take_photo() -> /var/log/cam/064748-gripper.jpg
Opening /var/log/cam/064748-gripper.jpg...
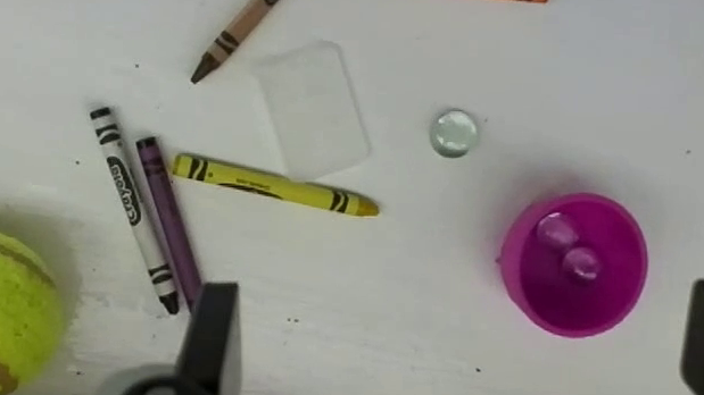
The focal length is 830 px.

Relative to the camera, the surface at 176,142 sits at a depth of 0.344 m.
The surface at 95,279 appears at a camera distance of 0.341 m.
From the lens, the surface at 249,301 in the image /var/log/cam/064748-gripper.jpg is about 0.355 m away.
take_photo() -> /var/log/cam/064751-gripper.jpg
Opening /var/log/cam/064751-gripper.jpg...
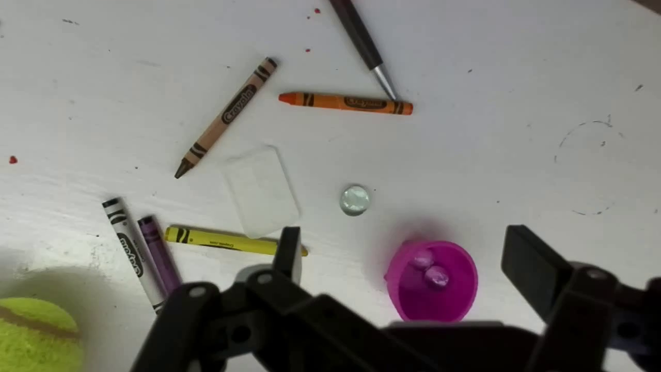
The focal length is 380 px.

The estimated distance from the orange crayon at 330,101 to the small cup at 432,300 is 0.156 m.
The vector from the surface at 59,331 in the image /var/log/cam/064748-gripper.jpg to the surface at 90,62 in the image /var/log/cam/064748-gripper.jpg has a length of 0.108 m.
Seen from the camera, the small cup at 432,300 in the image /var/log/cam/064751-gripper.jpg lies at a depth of 0.270 m.
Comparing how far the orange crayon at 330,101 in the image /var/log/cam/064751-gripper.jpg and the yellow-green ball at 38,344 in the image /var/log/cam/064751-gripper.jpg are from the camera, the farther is the orange crayon.
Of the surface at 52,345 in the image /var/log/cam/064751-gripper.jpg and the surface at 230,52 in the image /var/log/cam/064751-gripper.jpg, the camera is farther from the surface at 230,52 in the image /var/log/cam/064751-gripper.jpg.
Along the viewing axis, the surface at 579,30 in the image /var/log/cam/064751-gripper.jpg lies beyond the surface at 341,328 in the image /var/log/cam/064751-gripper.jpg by 0.201 m.
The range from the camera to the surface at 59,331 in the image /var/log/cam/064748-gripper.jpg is 0.306 m.
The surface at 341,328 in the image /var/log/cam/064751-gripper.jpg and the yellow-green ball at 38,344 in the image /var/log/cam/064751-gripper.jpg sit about 0.177 m from each other.
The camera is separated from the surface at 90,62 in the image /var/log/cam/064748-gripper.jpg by 0.334 m.
